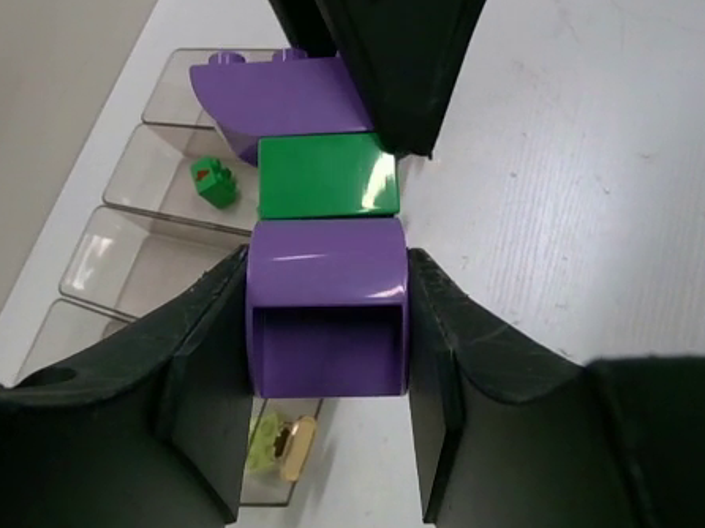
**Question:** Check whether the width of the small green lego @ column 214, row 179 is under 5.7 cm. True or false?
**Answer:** True

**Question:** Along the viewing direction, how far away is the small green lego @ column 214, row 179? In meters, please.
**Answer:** 0.505 m

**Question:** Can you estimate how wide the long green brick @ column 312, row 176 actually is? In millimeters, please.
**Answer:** 19 mm

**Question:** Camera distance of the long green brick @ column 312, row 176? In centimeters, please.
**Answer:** 13.7 cm

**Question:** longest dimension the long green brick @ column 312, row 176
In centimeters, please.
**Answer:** 3.0 cm

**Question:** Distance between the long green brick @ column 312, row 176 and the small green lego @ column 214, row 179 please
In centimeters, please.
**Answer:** 38.3 cm

